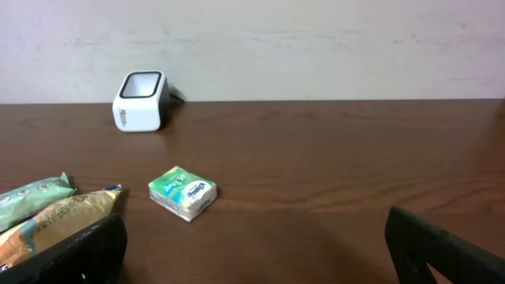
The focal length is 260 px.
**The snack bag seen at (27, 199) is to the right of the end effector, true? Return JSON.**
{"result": false}

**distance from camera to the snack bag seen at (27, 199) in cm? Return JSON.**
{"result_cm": 29.6}

